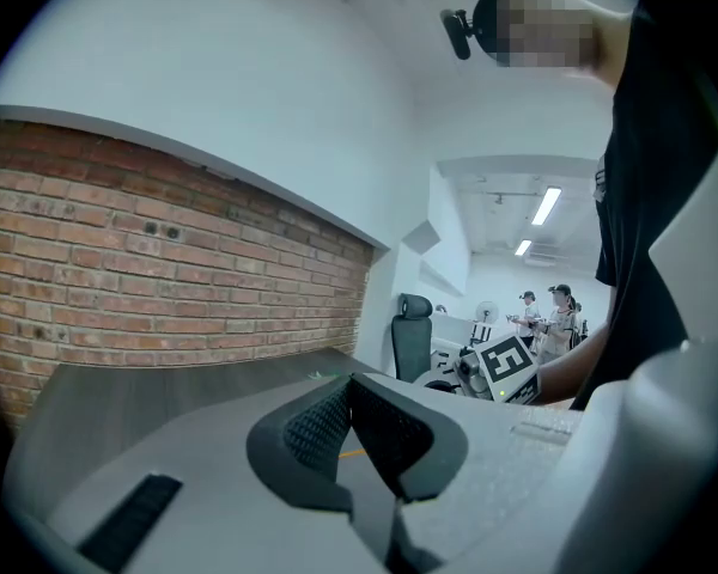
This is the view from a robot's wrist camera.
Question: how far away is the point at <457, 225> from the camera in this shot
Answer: 291.2 centimeters.

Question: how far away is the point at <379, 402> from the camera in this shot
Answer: 8.3 centimeters.

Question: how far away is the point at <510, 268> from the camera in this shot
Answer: 383.3 centimeters.

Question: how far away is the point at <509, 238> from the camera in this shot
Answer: 366.0 centimeters.

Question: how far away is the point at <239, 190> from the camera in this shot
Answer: 51.5 centimeters.

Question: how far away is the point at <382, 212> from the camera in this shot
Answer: 99.7 centimeters.

